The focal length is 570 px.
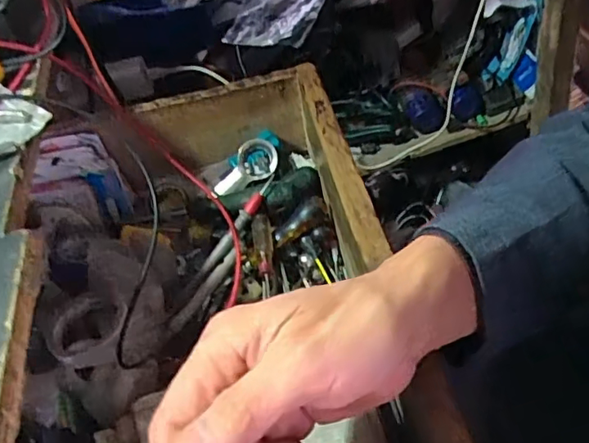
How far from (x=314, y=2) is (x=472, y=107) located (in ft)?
0.95

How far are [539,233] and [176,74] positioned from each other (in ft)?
1.45

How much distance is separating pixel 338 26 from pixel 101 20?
34.8 centimetres

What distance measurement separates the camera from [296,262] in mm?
490

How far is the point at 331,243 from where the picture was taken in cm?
49.0

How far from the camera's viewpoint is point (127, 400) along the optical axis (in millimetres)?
417

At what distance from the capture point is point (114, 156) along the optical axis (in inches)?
19.99

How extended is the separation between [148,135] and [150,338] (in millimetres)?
182

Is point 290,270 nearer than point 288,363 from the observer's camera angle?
No

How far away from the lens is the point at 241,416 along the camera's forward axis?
0.723 ft

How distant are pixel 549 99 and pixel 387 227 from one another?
30.7 centimetres

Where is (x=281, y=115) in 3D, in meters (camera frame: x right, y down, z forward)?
(-0.012, -0.100, 0.527)

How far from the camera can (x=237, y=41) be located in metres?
0.86

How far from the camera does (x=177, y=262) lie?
0.49 m

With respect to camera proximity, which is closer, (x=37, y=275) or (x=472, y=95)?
(x=37, y=275)

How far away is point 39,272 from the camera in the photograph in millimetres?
301

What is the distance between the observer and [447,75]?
0.83 meters

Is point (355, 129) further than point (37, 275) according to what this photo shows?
Yes

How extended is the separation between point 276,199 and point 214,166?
0.09m

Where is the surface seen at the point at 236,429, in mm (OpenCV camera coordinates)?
(-22, 78, 219)

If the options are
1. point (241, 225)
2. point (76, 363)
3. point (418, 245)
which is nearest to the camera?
point (418, 245)

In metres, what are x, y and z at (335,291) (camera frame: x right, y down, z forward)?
(0.018, 0.030, 0.252)

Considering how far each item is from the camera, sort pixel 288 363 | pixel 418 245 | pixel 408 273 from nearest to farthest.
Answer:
pixel 288 363 → pixel 408 273 → pixel 418 245
